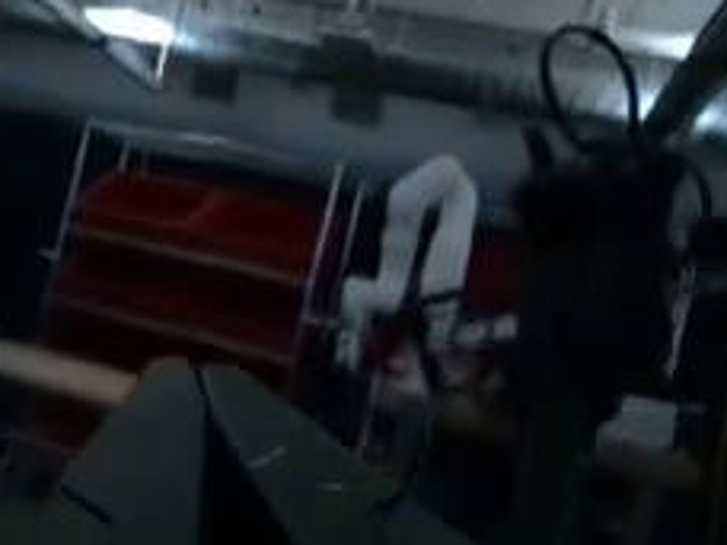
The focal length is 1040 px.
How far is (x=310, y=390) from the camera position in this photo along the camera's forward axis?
3.213 metres

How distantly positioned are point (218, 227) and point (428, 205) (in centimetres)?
110.9

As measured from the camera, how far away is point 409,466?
281.8cm

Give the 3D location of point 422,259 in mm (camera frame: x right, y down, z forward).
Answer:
(137, -34, 2801)

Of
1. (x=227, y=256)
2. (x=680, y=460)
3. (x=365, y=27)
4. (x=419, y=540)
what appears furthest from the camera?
(x=365, y=27)

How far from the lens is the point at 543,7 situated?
438.7 centimetres

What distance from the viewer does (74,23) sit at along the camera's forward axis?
4.430 metres

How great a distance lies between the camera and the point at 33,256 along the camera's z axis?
13.370ft

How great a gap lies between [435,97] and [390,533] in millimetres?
4463

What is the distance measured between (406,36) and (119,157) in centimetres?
131.3

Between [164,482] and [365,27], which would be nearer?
[164,482]

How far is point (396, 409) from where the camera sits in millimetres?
2765

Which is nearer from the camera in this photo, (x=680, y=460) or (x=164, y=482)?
(x=164, y=482)

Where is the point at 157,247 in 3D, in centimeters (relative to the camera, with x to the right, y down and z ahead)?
(-72.4, -8.8, 358.5)

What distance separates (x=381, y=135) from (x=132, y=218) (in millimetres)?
1212

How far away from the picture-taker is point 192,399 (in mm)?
94

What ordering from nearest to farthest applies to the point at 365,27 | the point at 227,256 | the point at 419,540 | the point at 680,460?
the point at 419,540 < the point at 680,460 < the point at 227,256 < the point at 365,27

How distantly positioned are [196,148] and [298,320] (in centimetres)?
123.3

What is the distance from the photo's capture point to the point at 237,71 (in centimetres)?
448.1

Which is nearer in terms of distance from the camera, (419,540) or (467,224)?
(419,540)

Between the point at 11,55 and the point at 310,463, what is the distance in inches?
187.54

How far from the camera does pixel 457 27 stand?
4.423 m

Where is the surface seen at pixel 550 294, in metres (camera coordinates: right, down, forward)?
(0.090, 0.011, 0.564)
